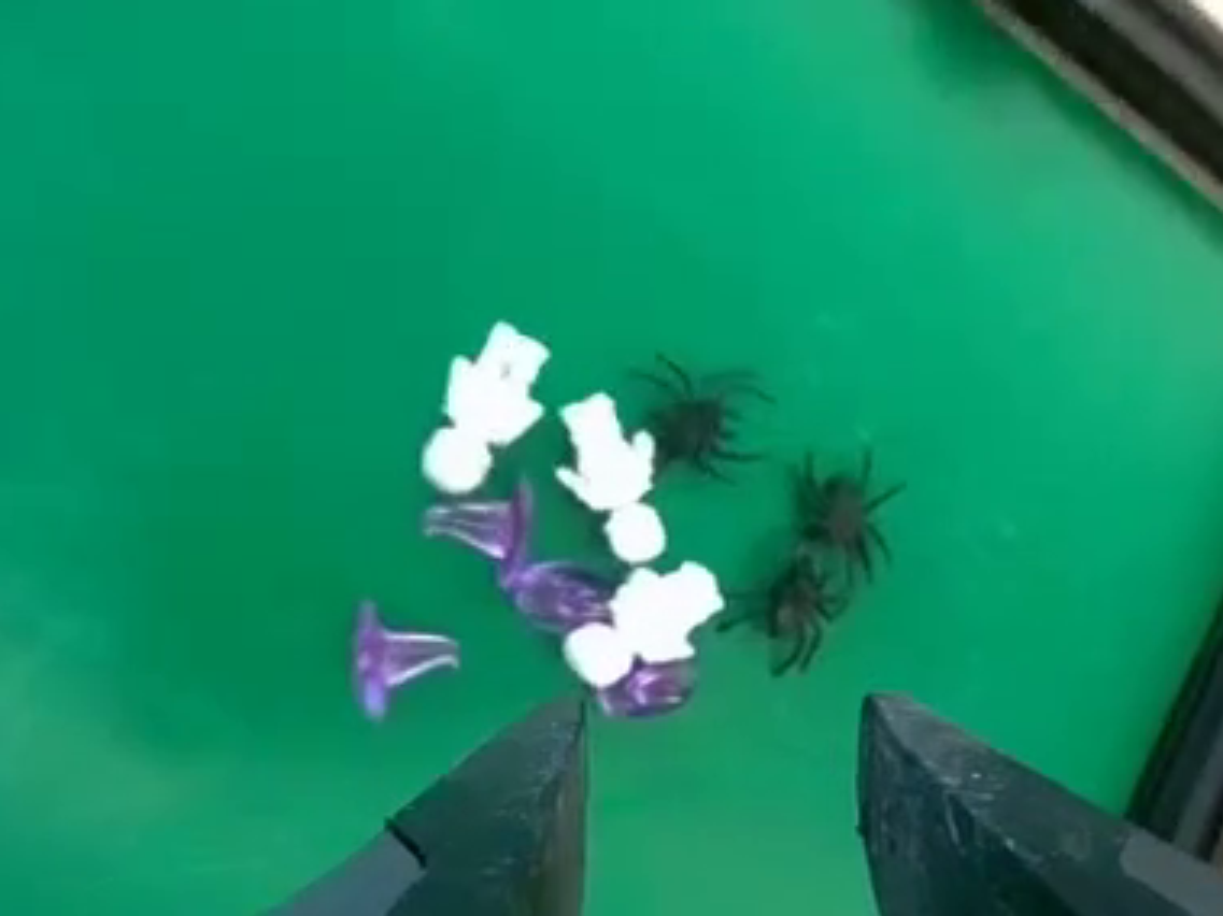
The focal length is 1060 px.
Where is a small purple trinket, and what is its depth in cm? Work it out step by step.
Pixel: (392, 656)
Edge pixels: (370, 718), (409, 633)
Size in the image = √((409 − 370)² + (718 − 633)²) = 94 px
Actual size ≈ 1.9 cm
Depth = focal length × actual size / size in the image = 1060 × 1.9 / 94 = 21.4 cm
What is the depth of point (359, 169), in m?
0.213
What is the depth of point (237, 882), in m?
0.212
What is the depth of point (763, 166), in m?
0.238
